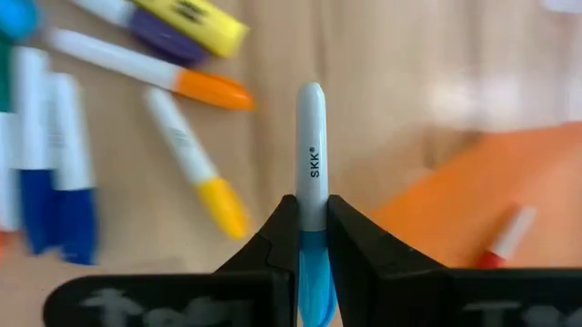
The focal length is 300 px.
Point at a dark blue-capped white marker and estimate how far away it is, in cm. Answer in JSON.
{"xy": [31, 96], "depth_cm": 12.5}
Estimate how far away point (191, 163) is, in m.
0.154
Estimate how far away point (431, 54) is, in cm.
20.0
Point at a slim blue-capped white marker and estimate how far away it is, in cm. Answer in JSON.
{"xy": [318, 300], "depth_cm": 9.8}
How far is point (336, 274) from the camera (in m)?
0.088
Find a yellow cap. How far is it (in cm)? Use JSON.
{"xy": [221, 200], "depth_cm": 15.8}
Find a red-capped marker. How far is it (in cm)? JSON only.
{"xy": [492, 260], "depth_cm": 23.3}
